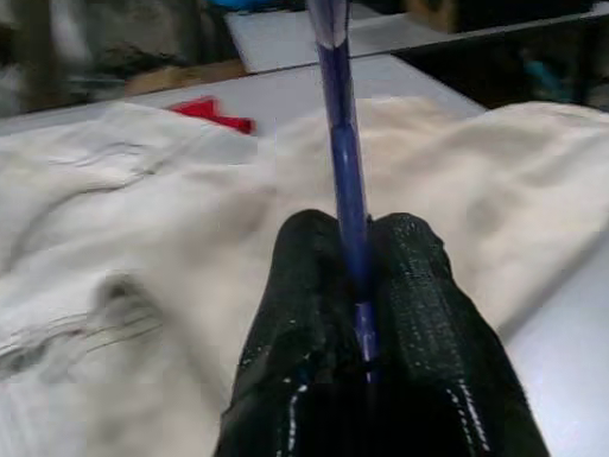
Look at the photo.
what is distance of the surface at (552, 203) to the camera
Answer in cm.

~29.4cm

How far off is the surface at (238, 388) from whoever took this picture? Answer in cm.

~6.2cm

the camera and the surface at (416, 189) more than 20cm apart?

yes

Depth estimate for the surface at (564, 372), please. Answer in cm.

~19.9cm

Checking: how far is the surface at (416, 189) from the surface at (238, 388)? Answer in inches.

~9.0in

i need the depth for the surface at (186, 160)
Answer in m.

~0.311m

